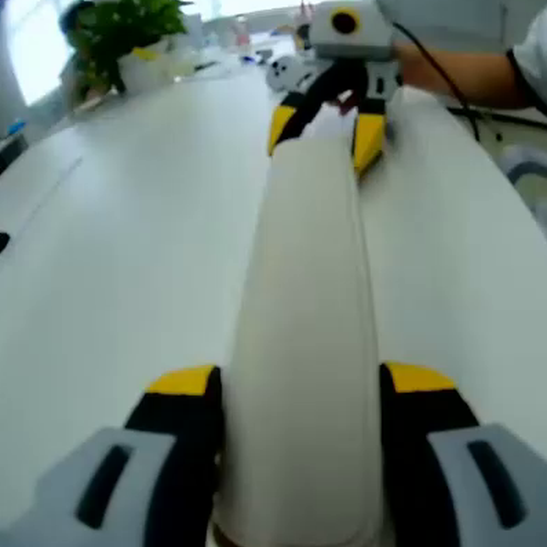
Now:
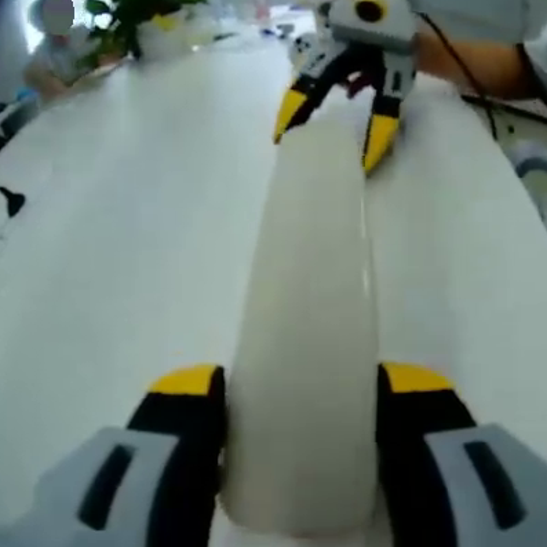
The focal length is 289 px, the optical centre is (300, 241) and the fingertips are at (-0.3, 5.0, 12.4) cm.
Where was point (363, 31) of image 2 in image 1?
[342, 44]
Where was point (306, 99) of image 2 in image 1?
[295, 112]
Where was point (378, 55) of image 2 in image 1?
[361, 67]
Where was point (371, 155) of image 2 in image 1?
[360, 154]
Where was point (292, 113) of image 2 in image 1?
[283, 126]
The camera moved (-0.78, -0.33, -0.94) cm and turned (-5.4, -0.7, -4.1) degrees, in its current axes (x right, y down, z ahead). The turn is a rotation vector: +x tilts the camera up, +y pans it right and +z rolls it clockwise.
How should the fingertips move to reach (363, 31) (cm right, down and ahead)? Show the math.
Same point in image 1: (342, 44)
Lens distortion: too large to triangulate
Depth by eye ~ 19.6 cm
Right of the camera ~ 5.4 cm
Down from the camera ~ -18.1 cm
Offset = (right, down, depth) - fingertips = (5.4, -18.1, 19.6) - (-0.3, 5.0, 12.4) = (5.7, -23.1, 7.2) cm
Would the fingertips close on that exact spot? no
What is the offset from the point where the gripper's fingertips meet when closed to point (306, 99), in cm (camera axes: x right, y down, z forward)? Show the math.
Same point in image 1: (295, 112)
Lens distortion: too large to triangulate
Depth by eye ~ 21.5 cm
Right of the camera ~ 0.5 cm
Down from the camera ~ -11.5 cm
Offset = (right, down, depth) - fingertips = (0.5, -11.5, 21.5) - (-0.3, 5.0, 12.4) = (0.8, -16.5, 9.1) cm
Would the fingertips close on that exact spot? no
